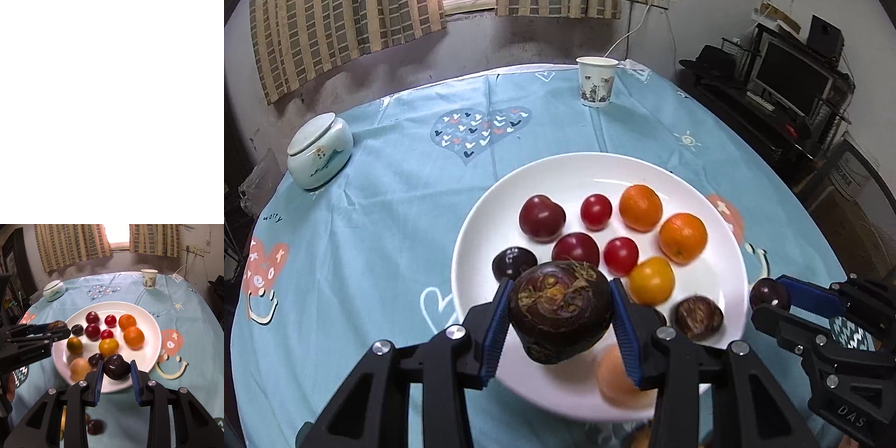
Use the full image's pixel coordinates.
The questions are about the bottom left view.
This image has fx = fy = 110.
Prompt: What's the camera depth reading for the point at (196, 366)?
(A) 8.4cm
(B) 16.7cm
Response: B

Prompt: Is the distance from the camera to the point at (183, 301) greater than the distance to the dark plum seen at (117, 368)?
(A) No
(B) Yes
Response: B

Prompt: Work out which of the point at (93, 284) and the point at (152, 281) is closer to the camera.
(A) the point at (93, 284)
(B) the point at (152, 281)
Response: B

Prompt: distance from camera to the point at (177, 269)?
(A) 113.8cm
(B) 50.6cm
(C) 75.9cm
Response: C

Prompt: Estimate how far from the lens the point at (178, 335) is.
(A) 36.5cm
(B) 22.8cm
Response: B

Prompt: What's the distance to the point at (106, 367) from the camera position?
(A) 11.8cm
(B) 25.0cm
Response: A

